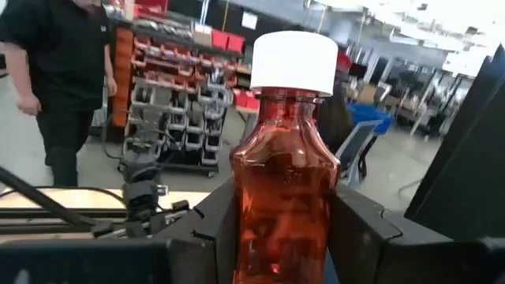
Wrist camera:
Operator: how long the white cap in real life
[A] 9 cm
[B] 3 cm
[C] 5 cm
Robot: B
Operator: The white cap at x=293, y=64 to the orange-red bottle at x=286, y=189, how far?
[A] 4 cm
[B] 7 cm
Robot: A
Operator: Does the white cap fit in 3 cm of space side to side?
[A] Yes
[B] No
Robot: A
